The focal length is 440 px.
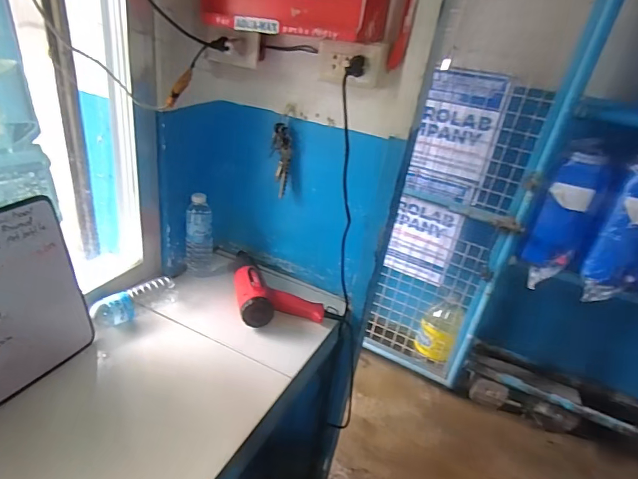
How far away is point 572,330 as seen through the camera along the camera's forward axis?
6.238 feet

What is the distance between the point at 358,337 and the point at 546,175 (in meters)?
0.947

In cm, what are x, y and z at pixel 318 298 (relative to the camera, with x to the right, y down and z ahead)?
(-0.6, 14.2, 103.5)

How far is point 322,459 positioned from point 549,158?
1210 millimetres

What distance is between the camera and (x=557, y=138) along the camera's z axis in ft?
5.005

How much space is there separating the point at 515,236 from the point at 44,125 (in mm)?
1527

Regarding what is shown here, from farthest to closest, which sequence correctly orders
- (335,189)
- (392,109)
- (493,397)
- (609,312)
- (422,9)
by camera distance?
(493,397), (609,312), (335,189), (392,109), (422,9)

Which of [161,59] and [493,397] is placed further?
[493,397]

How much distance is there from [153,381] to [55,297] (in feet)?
0.961

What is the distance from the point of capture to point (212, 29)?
0.903 m

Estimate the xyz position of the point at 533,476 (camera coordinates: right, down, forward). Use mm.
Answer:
(811, 913, 1700)

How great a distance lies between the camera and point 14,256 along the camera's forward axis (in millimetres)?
662

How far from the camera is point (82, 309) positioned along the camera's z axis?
0.786 m

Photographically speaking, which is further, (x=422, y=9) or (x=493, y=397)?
(x=493, y=397)

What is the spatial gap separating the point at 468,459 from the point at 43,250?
172.5 centimetres

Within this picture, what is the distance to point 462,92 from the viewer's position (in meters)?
1.616

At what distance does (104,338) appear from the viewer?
83.7 cm

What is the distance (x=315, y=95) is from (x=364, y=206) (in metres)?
0.248

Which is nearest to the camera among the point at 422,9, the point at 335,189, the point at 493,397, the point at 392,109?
the point at 422,9

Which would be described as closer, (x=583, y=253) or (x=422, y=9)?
(x=422, y=9)

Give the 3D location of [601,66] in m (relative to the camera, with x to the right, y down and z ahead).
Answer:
(0.937, -0.571, 1.641)

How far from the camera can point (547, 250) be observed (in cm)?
165.6

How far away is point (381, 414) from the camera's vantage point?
73.83 inches
